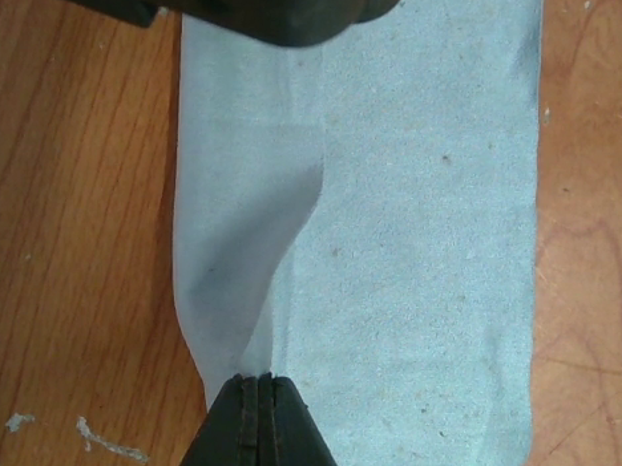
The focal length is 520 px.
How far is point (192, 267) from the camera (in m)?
0.132
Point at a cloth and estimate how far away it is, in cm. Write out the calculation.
Pixel: (355, 218)
Endpoints: (176, 197), (535, 206)
Span in pixels = sqrt((535 - 176)^2 + (206 - 197)^2) = 359 px
Physical span ≈ 9.2 cm
Distance from the camera = focal length * physical span / span in pixels = 520 * 9.2 / 359 = 13.3 cm
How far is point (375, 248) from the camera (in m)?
0.133
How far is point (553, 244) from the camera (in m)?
0.133
